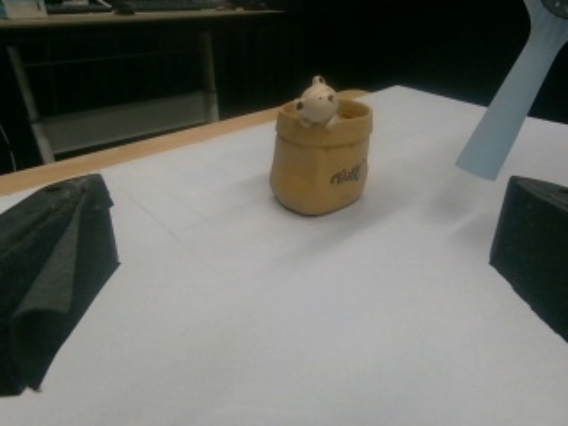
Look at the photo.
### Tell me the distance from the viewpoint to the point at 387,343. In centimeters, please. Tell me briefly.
Roughly 20.4 centimeters.

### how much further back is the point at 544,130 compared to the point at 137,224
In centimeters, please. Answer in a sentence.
The point at 544,130 is 20.1 centimeters farther back.

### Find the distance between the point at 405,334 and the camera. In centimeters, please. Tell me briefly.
Depth: 21.0 centimeters.

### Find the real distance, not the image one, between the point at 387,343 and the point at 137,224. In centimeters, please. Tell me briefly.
Roughly 20.5 centimeters.

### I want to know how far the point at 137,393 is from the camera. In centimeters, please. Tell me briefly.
Close to 17.8 centimeters.

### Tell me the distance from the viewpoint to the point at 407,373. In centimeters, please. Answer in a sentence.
The depth is 18.9 centimeters.

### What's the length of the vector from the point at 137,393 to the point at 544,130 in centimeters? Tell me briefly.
approx 55.7 centimeters

